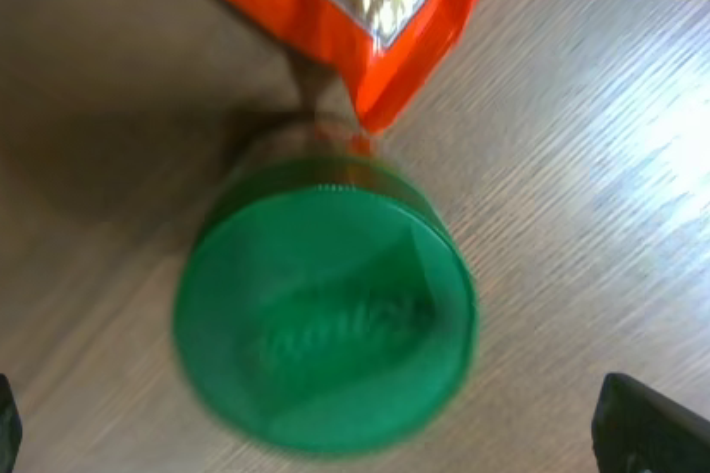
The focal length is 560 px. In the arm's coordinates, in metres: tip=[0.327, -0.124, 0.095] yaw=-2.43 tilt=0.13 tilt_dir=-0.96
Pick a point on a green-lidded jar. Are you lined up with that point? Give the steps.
Green-lidded jar: pixel (324, 315)
Going straight down, the gripper lands at: (308, 330)
Gap right in the picture ~ 0.003 m
Gap up in the picture ~ 0.004 m
Picture right, in the arm's axes = (cos(yaw), sin(yaw)) = (cos(-2.43), sin(-2.43)) = (-0.757, -0.653)
Picture up, in the arm's axes = (-sin(yaw), cos(yaw)) = (0.653, -0.757)
Move = gap right * picture right + gap up * picture up = 0.003 * (-0.757, -0.653) + 0.004 * (0.653, -0.757) = (0.000, -0.005) m
Target = tip + move = (0.327, -0.124) + (0.000, -0.005) = (0.327, -0.129) m
Length of the move = sqrt(0.000**2 + (-0.005)**2) = 0.005 m
Lined up (within 0.02 m)? 0.005 < 0.02, so yes
